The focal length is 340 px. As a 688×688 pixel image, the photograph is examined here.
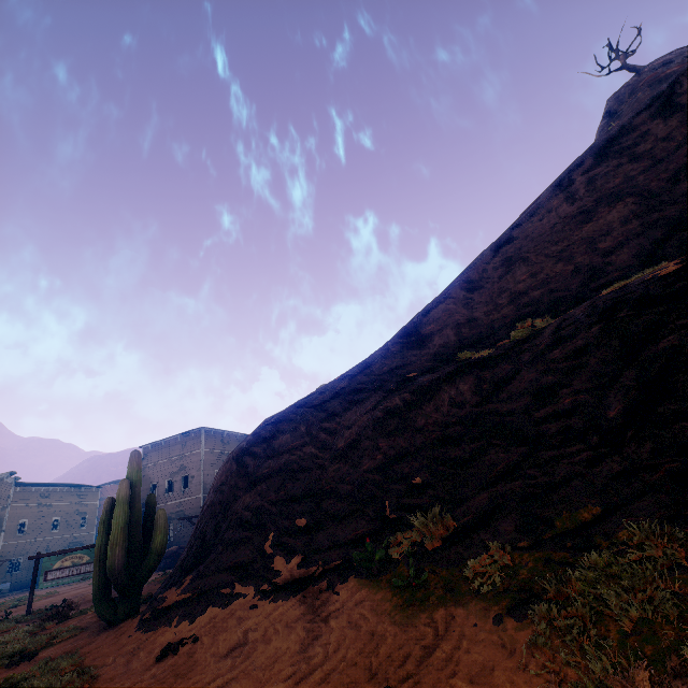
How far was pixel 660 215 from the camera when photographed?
9484 millimetres

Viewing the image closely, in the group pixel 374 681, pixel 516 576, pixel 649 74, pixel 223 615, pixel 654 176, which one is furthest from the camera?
pixel 649 74

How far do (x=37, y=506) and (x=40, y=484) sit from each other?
2.96 meters

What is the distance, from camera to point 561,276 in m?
10.9

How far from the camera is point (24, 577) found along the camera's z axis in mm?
40094

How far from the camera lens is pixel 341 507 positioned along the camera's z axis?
26.4 feet

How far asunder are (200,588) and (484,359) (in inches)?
336

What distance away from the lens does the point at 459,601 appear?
4.18 meters

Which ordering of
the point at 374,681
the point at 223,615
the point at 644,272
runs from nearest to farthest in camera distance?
the point at 374,681, the point at 223,615, the point at 644,272

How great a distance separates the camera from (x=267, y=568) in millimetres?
7121

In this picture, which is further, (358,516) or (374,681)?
(358,516)

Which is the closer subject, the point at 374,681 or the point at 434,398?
the point at 374,681

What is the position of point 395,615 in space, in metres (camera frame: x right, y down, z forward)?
(0.65, 3.44, 4.36)

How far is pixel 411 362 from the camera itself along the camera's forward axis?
40.3ft

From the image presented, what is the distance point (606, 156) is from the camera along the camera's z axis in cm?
1178

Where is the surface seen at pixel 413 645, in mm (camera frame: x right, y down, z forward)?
(747, 3248, 3705)

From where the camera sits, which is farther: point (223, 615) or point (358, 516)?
point (358, 516)

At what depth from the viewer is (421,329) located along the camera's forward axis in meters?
13.7

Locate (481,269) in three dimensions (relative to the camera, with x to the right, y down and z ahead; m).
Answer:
(5.54, -3.02, 13.91)

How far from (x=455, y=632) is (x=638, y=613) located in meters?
1.70

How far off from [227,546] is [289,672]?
17.4ft

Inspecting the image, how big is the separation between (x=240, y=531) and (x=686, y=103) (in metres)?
17.6

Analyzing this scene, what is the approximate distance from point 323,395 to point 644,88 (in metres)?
21.9
